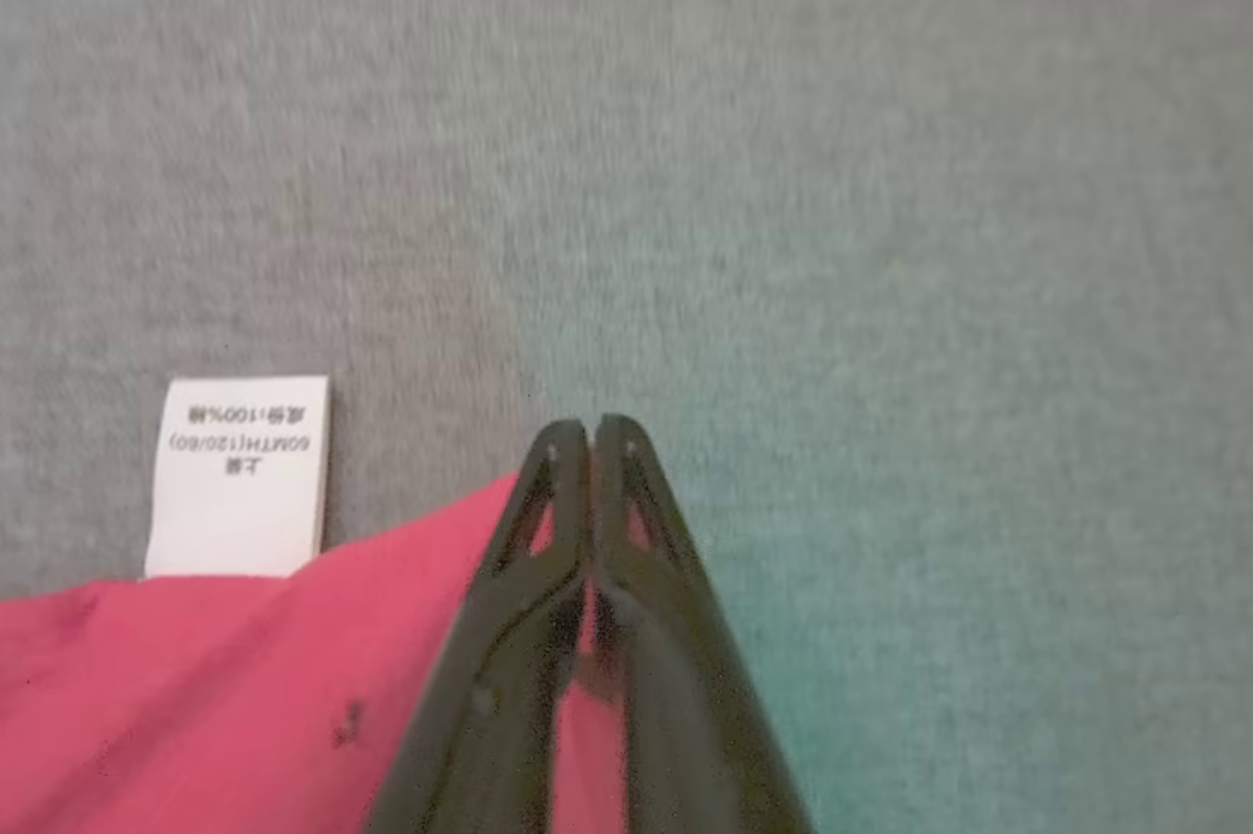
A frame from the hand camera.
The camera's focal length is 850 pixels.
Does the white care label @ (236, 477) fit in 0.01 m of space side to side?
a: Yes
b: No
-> b
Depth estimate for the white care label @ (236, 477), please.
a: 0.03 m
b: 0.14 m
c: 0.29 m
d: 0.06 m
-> b
